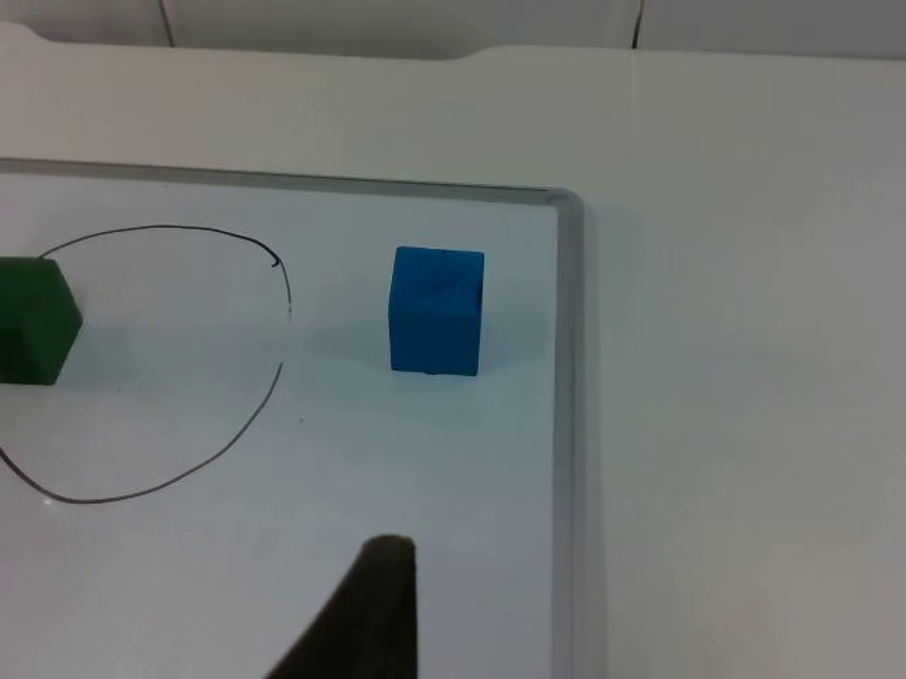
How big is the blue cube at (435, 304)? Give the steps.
True size ≈ 6.8 cm
Opposite edges: (431, 374), (439, 250)
Apparent size = √((439 - 431)² + (374 - 250)²) = 124 px
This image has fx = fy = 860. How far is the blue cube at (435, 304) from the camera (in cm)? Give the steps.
Distance = focal length · true size / apparent size = 860 · 6.8 / 124 = 47.2 cm
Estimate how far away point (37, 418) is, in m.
0.458
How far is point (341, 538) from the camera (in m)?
0.411
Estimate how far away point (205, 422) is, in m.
0.456
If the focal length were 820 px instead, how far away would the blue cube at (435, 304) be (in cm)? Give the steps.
Distance = focal length · true size / apparent size = 820 · 6.8 / 124 = 45.0 cm
